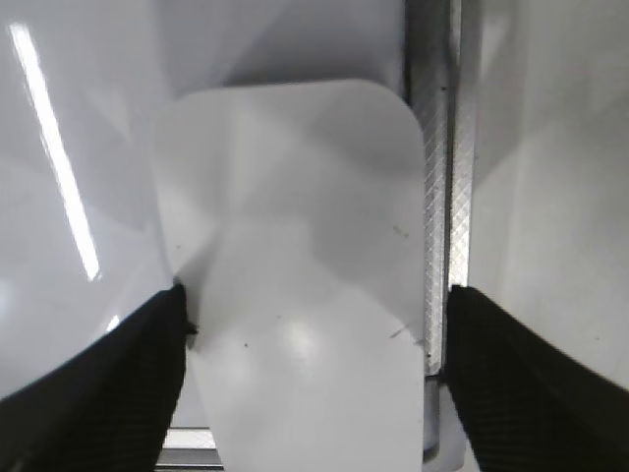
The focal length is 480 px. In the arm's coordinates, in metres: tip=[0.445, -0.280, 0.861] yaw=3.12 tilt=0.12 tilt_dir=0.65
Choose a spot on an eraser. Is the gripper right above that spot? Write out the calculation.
Eraser: pixel (295, 246)
Where the gripper would land: (314, 303)
Error right in the picture ≈ -0.004 m
Error up in the picture ≈ 0.016 m
Picture right, in the arm's axes = (cos(yaw), sin(yaw)) = (cos(3.12), sin(3.12)) = (-1.000, 0.022)
Picture up, in the arm's axes = (-sin(yaw), cos(yaw)) = (-0.022, -1.000)
Move = error right * picture right + error up * picture up = -0.004 * (-1.000, 0.022) + 0.016 * (-0.022, -1.000) = (0.004, -0.016) m
Target = tip + move = (0.445, -0.280) + (0.004, -0.016) = (0.449, -0.296) m
Distance to move = sqrt(0.004^2 + (-0.016)^2) = 0.016 m
Lined up (within 0.02 m)? 0.016 < 0.02, so yes
